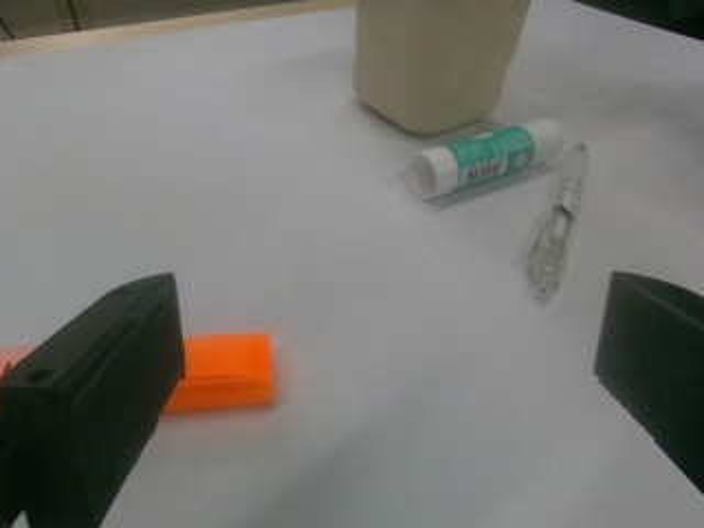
Okay, how far behind pixel (157,309) does pixel (295,434) sit?
a) 0.076 meters b) 0.156 meters
a
Pixel (317,454) — depth?
a) 0.154 meters b) 0.075 meters
a
How far do you reckon pixel (658,339) is from pixel (658,249)?
a) 0.814 meters b) 0.401 meters c) 0.197 meters d) 0.097 meters
c
How far is pixel (401,430) from me, looking through this camera?
a) 0.079 meters b) 0.162 meters c) 0.687 meters d) 0.334 meters
b
How far is pixel (658,249) from me, looking through this camera?
a) 0.245 meters b) 0.170 meters
a
Pixel (658,339) or pixel (559,130), farther from camera?
a) pixel (559,130) b) pixel (658,339)
a
Report the point-to-point distance between pixel (157,309) and pixel (559,130).
a) 0.128 meters b) 0.270 meters
b
